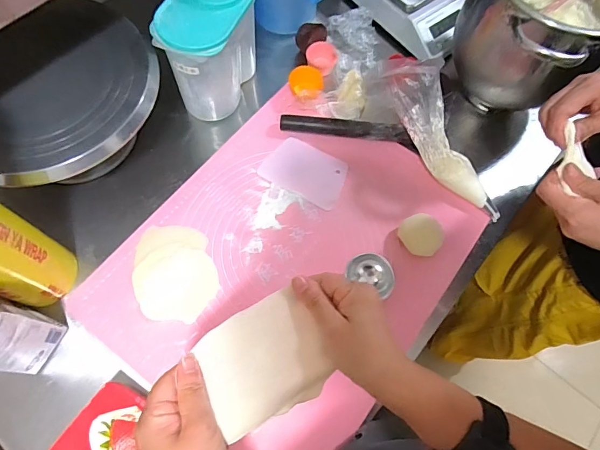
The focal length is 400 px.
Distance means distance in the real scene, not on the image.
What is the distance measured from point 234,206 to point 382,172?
0.778ft

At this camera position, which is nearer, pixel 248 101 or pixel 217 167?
pixel 217 167

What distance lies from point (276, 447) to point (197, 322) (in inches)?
7.13

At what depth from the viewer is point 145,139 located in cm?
63.4

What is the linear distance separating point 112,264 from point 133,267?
3.2 centimetres

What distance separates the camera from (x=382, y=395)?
12.21 inches

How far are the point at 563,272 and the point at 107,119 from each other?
0.698 metres

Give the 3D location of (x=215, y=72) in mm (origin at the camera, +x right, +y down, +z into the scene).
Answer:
(-125, -225, 594)

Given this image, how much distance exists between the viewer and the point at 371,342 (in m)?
0.315

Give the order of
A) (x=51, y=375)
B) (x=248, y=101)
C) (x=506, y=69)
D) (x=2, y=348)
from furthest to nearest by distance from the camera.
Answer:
(x=248, y=101), (x=506, y=69), (x=51, y=375), (x=2, y=348)

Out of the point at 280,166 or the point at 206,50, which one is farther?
the point at 280,166

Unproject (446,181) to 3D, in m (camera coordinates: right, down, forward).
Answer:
(0.224, -0.066, 0.616)

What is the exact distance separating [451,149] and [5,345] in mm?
629

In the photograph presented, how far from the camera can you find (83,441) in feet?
1.422

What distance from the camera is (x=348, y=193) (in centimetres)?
61.7

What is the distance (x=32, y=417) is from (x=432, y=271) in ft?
1.785

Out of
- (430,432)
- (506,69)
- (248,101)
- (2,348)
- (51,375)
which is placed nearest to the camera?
(430,432)

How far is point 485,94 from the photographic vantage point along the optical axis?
2.100 ft

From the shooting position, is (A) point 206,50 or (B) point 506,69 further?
(B) point 506,69

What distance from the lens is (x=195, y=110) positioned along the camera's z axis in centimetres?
63.5

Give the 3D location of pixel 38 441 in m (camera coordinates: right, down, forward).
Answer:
(-0.308, 0.255, 0.475)

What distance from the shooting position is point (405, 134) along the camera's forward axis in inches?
25.24

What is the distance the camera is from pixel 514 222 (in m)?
0.747
